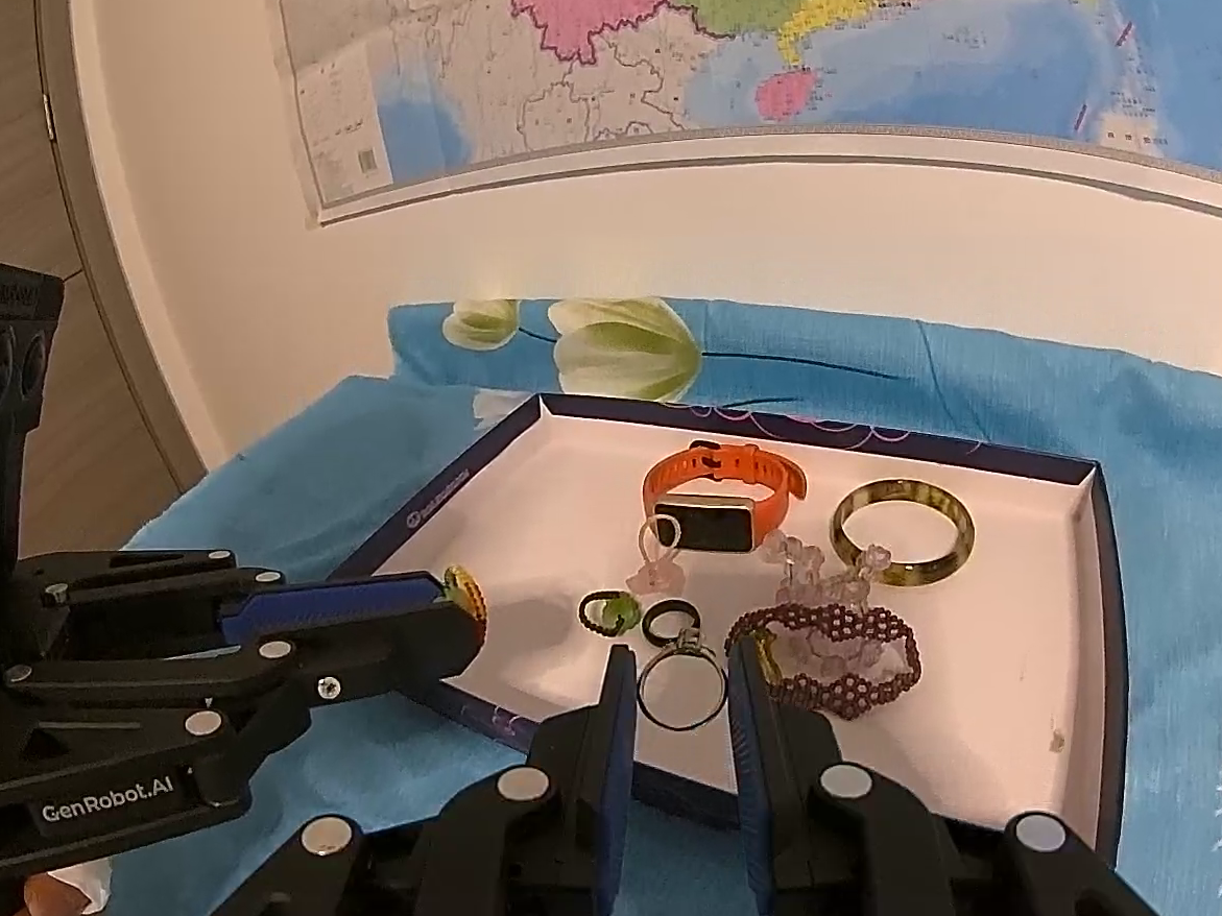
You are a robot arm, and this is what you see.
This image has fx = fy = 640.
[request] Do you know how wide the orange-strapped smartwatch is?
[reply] ~68 mm
